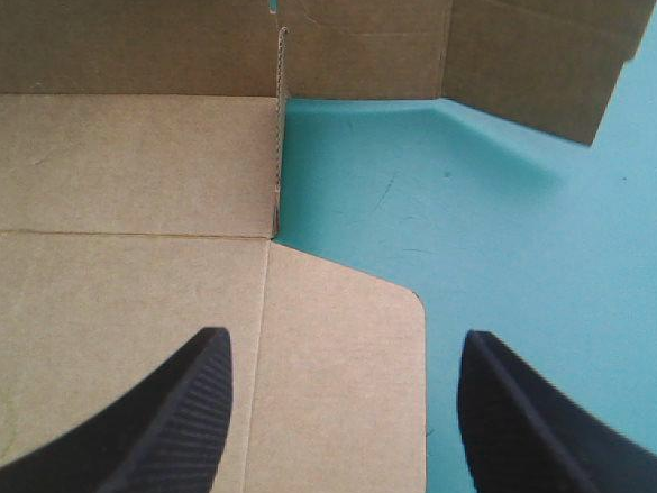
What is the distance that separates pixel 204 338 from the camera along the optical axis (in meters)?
0.112

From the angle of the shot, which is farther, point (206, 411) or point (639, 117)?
point (639, 117)

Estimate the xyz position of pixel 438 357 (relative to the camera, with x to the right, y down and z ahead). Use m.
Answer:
(0.063, 0.064, 0.322)

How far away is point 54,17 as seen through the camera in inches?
12.81

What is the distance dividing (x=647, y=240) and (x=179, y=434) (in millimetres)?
325

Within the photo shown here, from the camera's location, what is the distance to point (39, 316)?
0.353 m

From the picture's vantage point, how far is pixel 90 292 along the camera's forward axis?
0.354 meters

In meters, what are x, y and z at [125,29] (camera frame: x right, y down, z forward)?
(-0.122, -0.130, 0.332)

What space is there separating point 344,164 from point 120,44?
0.158 meters

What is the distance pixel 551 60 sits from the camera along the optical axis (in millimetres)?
308

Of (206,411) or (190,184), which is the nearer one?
(206,411)

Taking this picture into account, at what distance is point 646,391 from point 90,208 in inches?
13.92

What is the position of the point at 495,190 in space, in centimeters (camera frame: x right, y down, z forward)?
(10.7, -3.6, 35.1)

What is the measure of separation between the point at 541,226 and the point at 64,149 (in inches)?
12.68

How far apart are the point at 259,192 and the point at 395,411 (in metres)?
0.160

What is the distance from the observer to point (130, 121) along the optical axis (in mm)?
390

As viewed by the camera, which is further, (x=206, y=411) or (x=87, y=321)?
(x=87, y=321)

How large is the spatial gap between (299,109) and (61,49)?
6.10 inches

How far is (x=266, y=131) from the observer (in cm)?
37.8

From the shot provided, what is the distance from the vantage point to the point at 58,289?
35.7cm

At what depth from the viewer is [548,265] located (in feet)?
1.093
